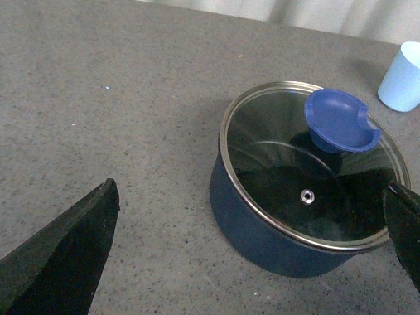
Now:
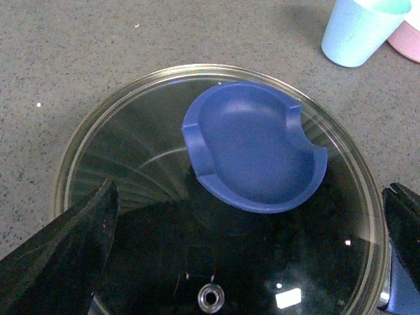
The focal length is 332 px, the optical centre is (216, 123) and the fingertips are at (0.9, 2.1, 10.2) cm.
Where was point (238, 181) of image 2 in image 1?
[330, 133]
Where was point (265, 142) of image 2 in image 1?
[345, 121]
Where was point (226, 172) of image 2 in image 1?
[324, 128]
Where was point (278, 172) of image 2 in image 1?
[352, 135]
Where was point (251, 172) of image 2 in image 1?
[337, 132]
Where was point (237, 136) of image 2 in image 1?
[330, 115]
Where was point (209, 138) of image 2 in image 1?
[316, 113]
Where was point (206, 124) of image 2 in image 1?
[315, 106]
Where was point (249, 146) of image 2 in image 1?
[337, 121]
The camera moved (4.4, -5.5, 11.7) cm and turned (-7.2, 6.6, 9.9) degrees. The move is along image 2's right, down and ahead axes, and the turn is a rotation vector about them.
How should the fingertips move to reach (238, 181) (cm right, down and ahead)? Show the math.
In image 1: (330, 133)
Lens distortion: small
Corrected for the turn = (330, 133) rotated by (7.2, -6.6, -9.9) degrees = (286, 76)
Disparity in y = 76 - 181 = -105 px
Pixels from centre = 76 - 123 = -47 px
Depth = (focal length · move down - pixels from centre · move ahead) / disparity = (332 · (-5.5) - (-47) · 11.7) / (-105) = (-1826 - (-549.9)) / (-105) = -1276.1 / (-105) = 12.2 cm
Right of the camera = (x - centre x) · depth / focal length = (238 - 216) · 12.2 / 332 = 0.8 cm
Down from the camera = (y - centre y) · depth / focal length = (181 - 123) · 12.2 / 332 = 2.1 cm
From the fingertips = (right, down, depth) - fingertips = (0.8, 2.1, 12.2) - (0.9, 2.1, 10.2) = (-0.1, 0.0, 2.0) cm
Would closing now pinch that exact spot? no
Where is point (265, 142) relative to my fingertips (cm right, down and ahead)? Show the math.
In image 1: (345, 121)
Lens distortion: small
Corrected for the turn = (345, 121) rotated by (7.2, -6.6, -9.9) degrees = (298, 62)
Disparity in y = 62 - 142 = -80 px
Pixels from centre = 62 - 123 = -61 px
Depth = (focal length · move down - pixels from centre · move ahead) / disparity = (332 · (-5.5) - (-61) · 11.7) / (-80) = (-1826 - (-713.7)) / (-80) = -1112.3 / (-80) = 13.9 cm
Right of the camera = (x - centre x) · depth / focal length = (265 - 216) · 13.9 / 332 = 2.1 cm
Down from the camera = (y - centre y) · depth / focal length = (142 - 123) · 13.9 / 332 = 0.8 cm
From the fingertips = (right, down, depth) - fingertips = (2.1, 0.8, 13.9) - (0.9, 2.1, 10.2) = (1.2, -1.3, 3.7) cm
Would closing now pinch that exact spot? no
